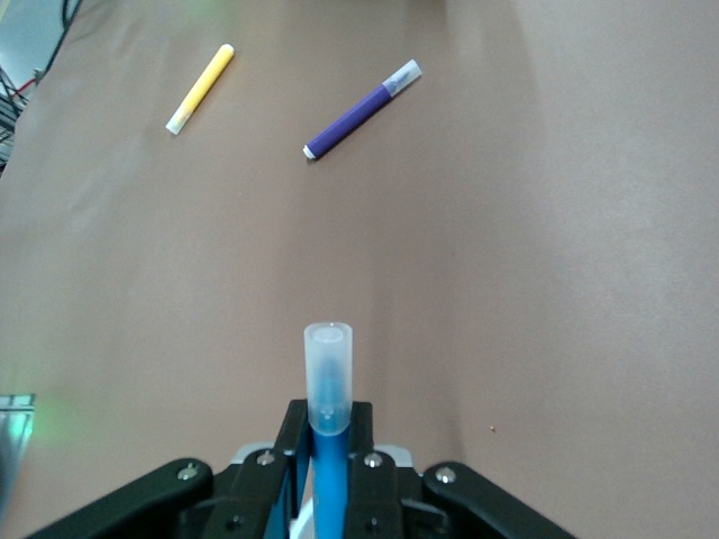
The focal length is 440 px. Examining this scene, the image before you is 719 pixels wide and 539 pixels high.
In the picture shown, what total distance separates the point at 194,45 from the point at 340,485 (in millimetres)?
640

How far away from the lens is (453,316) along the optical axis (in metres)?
0.309

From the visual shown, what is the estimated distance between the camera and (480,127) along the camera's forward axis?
355 mm

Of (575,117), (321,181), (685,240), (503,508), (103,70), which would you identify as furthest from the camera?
(103,70)

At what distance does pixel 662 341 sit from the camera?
0.250 m

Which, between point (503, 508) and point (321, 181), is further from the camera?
point (321, 181)

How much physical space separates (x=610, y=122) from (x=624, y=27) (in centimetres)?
8.7

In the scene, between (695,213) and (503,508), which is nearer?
(503,508)

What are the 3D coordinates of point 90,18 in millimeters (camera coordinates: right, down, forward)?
(-510, -475, 809)

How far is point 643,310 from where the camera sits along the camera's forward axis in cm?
26.0

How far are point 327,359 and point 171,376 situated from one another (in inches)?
12.49

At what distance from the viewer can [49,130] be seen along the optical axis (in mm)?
711

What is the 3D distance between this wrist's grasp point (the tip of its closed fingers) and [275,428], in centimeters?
19.5

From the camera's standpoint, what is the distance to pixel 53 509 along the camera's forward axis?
1.345 feet

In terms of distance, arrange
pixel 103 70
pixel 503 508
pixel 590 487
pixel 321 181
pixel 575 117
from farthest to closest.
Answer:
pixel 103 70 → pixel 321 181 → pixel 575 117 → pixel 590 487 → pixel 503 508

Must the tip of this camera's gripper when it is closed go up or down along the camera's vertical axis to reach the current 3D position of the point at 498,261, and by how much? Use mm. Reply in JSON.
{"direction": "up", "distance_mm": 67}

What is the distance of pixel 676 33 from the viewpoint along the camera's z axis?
311 millimetres

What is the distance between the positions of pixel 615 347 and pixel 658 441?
5.4 centimetres

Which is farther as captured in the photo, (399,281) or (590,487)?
(399,281)

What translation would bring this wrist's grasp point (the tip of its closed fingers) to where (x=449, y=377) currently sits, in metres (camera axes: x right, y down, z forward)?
(0.070, 0.013, 0.131)

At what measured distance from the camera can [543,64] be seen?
1.149 feet

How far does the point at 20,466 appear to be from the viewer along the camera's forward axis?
1.480 feet

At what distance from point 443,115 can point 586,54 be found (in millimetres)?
117

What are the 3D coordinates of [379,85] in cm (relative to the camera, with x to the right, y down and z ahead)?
(1.6, -17.3, 40.4)

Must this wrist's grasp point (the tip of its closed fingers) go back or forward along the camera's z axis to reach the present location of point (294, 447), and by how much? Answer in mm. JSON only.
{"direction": "back", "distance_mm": 35}

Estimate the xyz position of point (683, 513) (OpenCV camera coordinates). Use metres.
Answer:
(0.164, 0.124, 0.221)

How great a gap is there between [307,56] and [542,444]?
446 millimetres
